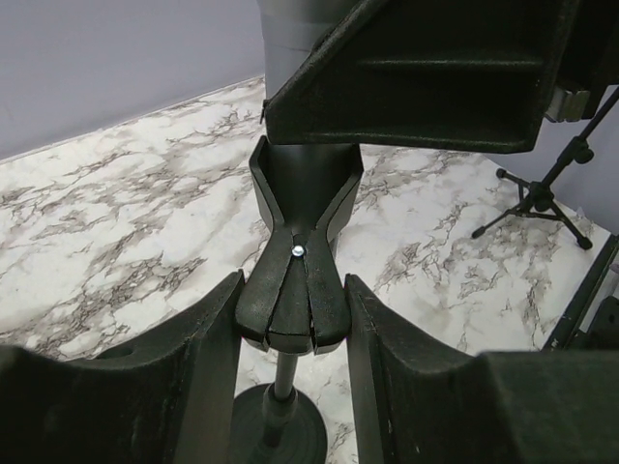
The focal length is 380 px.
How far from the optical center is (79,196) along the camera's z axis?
0.533 metres

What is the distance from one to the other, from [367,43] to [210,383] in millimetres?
101

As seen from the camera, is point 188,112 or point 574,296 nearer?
point 574,296

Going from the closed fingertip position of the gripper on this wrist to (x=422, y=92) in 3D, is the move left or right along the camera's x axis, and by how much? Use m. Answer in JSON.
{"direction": "right", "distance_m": 0.039}

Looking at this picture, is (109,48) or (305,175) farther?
(109,48)

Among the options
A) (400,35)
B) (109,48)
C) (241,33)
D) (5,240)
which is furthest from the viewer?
(241,33)

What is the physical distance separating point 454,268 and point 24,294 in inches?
21.54

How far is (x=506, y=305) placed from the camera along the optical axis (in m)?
0.514

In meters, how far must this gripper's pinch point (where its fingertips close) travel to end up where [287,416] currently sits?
0.160

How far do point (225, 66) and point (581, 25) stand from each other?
0.751 m

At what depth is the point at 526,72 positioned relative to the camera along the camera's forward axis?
0.330 feet

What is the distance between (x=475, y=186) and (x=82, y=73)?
671 mm

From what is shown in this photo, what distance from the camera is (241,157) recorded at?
63.7cm

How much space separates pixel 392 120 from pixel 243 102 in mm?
687

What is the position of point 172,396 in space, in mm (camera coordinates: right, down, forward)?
(-27, 31, 72)

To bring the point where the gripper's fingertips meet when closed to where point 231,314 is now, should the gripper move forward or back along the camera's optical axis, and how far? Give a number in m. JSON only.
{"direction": "back", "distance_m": 0.029}

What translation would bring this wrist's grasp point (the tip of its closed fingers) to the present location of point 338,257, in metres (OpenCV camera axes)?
(0.042, 0.010, 0.379)

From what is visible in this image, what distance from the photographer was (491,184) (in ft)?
2.250

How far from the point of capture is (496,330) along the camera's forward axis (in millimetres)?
488

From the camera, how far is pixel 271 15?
11.4 centimetres

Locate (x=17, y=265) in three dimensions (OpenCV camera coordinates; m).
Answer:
(-0.355, 0.035, 0.452)

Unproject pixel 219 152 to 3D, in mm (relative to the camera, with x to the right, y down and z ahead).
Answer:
(-157, -142, 639)

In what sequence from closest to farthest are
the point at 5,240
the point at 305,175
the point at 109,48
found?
the point at 305,175 → the point at 5,240 → the point at 109,48

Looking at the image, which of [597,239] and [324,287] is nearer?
[324,287]

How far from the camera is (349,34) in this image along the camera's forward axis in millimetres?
103

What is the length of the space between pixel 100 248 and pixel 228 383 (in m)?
0.441

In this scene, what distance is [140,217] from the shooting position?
0.526 meters
